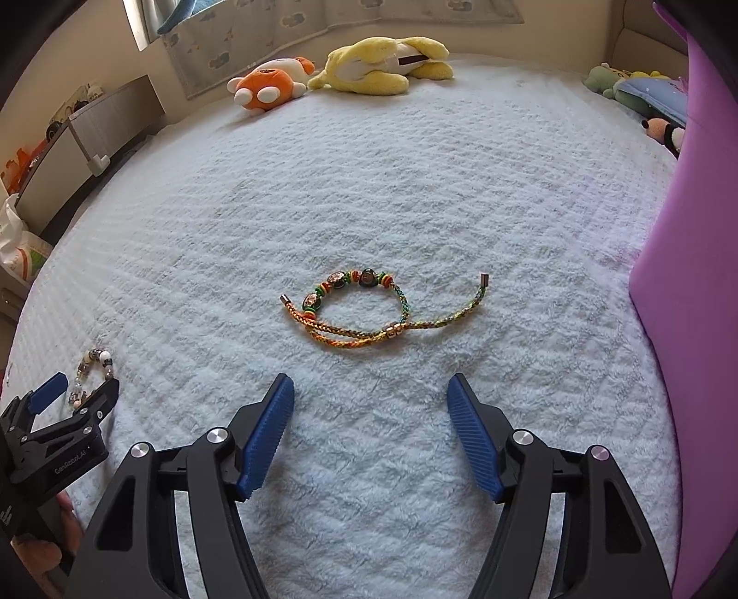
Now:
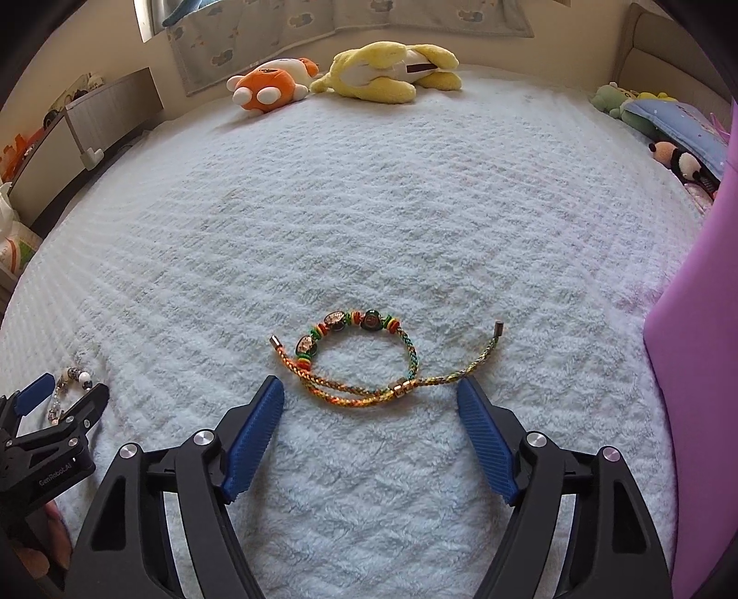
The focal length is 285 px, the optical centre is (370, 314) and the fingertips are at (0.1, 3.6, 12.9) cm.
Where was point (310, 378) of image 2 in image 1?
[314, 325]
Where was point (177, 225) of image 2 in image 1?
[191, 215]
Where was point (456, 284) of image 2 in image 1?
[442, 243]
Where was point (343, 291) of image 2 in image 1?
[343, 256]
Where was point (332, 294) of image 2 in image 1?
[334, 260]
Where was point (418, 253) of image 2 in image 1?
[408, 222]
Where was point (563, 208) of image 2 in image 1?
[547, 179]
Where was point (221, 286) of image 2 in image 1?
[236, 262]
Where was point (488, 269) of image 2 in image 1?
[472, 231]
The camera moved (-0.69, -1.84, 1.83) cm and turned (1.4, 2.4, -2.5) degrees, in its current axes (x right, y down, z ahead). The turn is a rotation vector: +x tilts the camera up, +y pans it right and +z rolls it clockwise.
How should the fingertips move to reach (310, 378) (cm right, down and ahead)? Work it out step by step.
In image 1: (314, 325)
Lens distortion: small
With the camera's turn undone = (314, 325) rotated by (-1.4, -2.4, 2.5) degrees = (301, 329)
Shift in y = 329 − 378 = -49 px
Pixels from centre = 329 − 314 = 15 px
Depth = (focal length × move down − pixels from centre × move ahead) ÷ shift = (285 × (-1.84) − 15 × 1.83) ÷ (-49) = (-524.4 − 27.45) ÷ (-49) = -551.85 ÷ (-49) = 11.3 cm
Right of the camera = (x − centre x) × depth ÷ focal length = (310 − 370) × 11.3 ÷ 285 = -2.4 cm
Down from the camera = (y − centre y) × depth ÷ focal length = (378 − 314) × 11.3 ÷ 285 = 2.5 cm
From the fingertips = (right, down, depth) − fingertips = (-2.4, 2.5, 11.3) − (0.1, 3.6, 12.9) = (-2.5, -1.1, -1.6) cm
Between the fingers? maybe
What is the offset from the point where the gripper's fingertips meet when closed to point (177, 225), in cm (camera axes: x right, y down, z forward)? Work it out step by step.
In image 1: (191, 215)
Lens distortion: too large to triangulate
Depth ≈ 19.7 cm
Right of the camera ≈ -16.9 cm
Down from the camera ≈ -7.9 cm
From the fingertips = (right, down, depth) − fingertips = (-16.9, -7.9, 19.7) − (0.1, 3.6, 12.9) = (-17.0, -11.5, 6.8) cm
Between the fingers? no
